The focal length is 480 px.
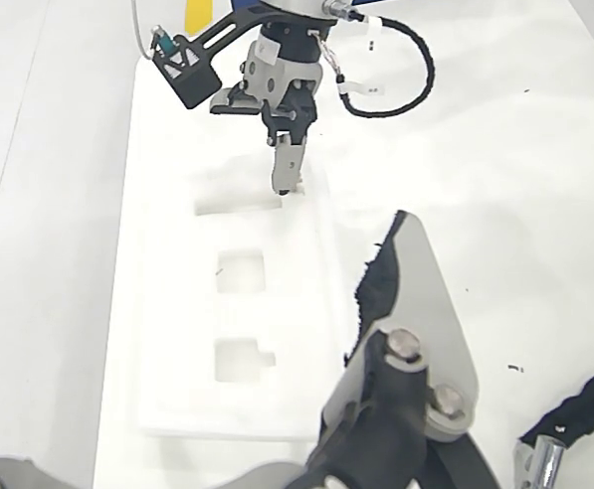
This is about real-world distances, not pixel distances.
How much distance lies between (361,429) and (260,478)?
21 mm

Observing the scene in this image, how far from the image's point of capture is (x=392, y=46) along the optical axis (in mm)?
688

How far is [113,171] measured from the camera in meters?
1.347

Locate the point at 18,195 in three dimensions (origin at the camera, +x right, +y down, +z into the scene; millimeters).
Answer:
(-846, -142, 1319)

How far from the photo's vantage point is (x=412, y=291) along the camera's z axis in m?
0.110

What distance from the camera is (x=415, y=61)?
2.202ft

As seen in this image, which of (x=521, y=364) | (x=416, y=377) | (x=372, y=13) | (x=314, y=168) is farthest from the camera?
(x=372, y=13)

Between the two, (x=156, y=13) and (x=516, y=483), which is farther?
(x=156, y=13)

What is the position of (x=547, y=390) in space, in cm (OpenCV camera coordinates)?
(20.7, 12.1, 48.7)

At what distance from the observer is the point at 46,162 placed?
53.85 inches

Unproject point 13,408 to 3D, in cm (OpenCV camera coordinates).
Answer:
(-66.8, 41.4, 105.7)

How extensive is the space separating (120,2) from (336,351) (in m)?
1.755

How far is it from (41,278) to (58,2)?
1.274 meters

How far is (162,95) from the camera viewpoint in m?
0.668

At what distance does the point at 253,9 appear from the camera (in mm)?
369

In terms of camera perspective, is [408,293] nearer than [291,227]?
Yes

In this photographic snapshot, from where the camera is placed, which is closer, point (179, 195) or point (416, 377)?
point (416, 377)

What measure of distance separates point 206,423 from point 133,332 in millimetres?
118

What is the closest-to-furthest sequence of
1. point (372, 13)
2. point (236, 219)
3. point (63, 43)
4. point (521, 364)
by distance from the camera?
1. point (521, 364)
2. point (236, 219)
3. point (372, 13)
4. point (63, 43)

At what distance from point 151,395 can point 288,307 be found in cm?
15.6

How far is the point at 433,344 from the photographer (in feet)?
0.335

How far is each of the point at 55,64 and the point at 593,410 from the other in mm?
1752

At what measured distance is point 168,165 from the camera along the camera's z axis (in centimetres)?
60.9
